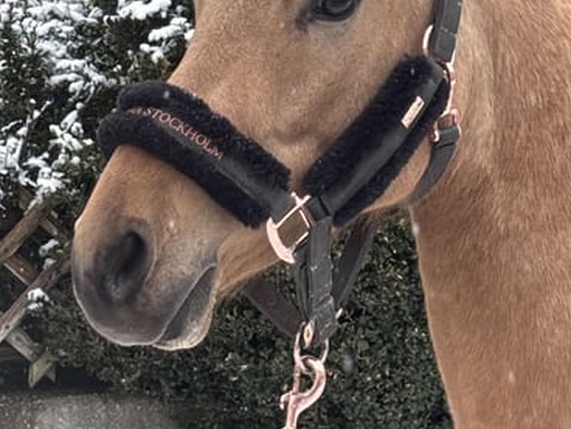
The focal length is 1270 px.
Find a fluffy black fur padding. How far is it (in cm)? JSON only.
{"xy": [199, 148], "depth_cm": 119.3}
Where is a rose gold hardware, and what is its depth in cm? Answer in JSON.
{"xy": [295, 411], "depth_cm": 126.2}
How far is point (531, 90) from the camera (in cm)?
135.2
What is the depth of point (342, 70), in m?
1.263
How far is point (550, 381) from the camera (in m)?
1.329
